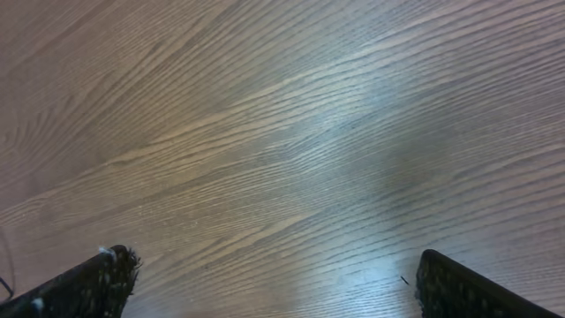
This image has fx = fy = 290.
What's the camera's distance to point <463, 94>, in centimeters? 29.2cm or so.
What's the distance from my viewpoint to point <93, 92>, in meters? 0.436m.
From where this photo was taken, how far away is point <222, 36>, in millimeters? Roughly 361mm from the viewpoint.
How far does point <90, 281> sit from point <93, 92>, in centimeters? Estimated: 45.5cm.
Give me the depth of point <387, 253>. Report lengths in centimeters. It's roughly 33.7cm from the lens.
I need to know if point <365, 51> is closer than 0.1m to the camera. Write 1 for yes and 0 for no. 0
